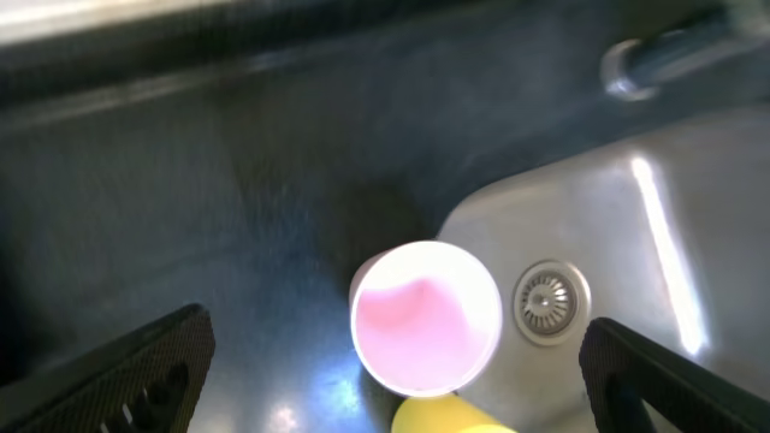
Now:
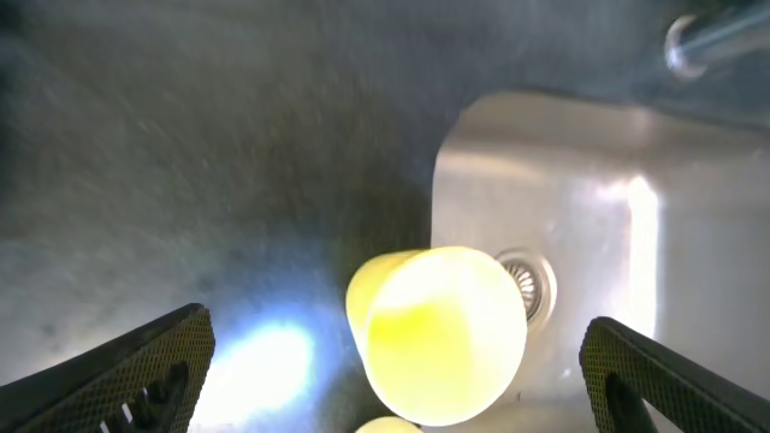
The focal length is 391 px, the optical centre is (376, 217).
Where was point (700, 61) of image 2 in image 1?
[650, 84]
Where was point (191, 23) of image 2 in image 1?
[169, 271]
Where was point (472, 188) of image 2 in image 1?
hidden
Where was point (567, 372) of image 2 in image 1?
hidden
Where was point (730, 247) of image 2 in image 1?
[742, 227]
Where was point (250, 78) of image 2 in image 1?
[236, 294]
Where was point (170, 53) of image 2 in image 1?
[161, 306]
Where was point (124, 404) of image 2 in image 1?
on the gripper
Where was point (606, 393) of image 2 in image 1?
on the gripper
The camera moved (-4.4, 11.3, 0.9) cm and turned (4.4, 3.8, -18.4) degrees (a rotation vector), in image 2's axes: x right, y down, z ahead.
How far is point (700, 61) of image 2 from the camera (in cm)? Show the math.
Match in image 1: (650, 84)
Lens distortion: small
With the camera's turn undone = (650, 84) rotated by (-4.4, -3.8, 18.4) degrees = (631, 204)
Parallax in y = 204 - 61 = 143 px
Pixels from centre = 204 - 217 = -13 px
Depth = (focal length * move down - pixels from centre * move ahead) / parallax = (391 * 11.3 - (-13) * 0.9) / 143 = (4418.3 - (-11.7)) / 143 = 4430 / 143 = 31.0 cm
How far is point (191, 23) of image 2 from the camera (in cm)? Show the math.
Match in image 1: (169, 271)
Lens distortion: small
With the camera's turn undone = (169, 271) rotated by (-4.4, -3.8, 18.4) degrees = (121, 228)
Parallax in y = 228 - 23 = 205 px
Pixels from centre = 228 - 217 = 11 px
Depth = (focal length * move down - pixels from centre * move ahead) / parallax = (391 * 11.3 - 11 * 0.9) / 205 = (4418.3 - 9.9) / 205 = 4408.4 / 205 = 21.5 cm
